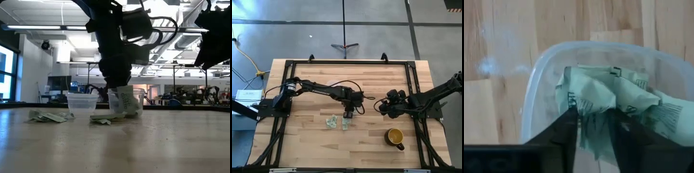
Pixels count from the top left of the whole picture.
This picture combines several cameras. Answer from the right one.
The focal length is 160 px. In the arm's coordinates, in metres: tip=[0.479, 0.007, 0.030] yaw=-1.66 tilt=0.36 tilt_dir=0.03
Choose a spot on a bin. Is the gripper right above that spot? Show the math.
Bin: at (537, 76)
Where the gripper would land: (595, 115)
Offset right in the image ≈ -0.048 m
Offset up in the image ≈ 0.029 m
Image right, in the arm's axes = (cos(yaw), sin(yaw)) = (cos(-1.66), sin(-1.66)) = (-0.089, -0.996)
Image up, in the arm's axes = (-sin(yaw), cos(yaw)) = (0.996, -0.089)
Move = offset right × image right + offset up × image up = -0.048 × (-0.089, -0.996) + 0.029 × (0.996, -0.089) = (0.033, 0.045) m
Target = tip + move = (0.479, 0.007) + (0.033, 0.045) = (0.512, 0.052) m
Length of the move = √(0.033² + 0.045²) = 0.056 m
Lined up (within 0.02 m)? 0.056 ≥ 0.02, so no
